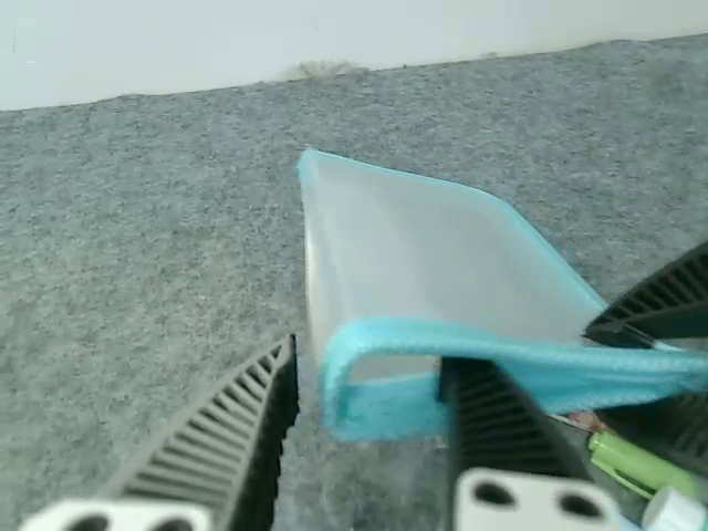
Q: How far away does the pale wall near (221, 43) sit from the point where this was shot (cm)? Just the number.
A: 36.6
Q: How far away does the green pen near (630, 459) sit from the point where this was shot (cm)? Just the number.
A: 19.1
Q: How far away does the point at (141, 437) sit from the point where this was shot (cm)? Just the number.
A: 20.6
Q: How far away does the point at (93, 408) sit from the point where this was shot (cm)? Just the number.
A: 21.6
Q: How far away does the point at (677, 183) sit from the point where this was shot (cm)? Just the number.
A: 29.4
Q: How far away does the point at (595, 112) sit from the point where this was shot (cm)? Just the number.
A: 34.4
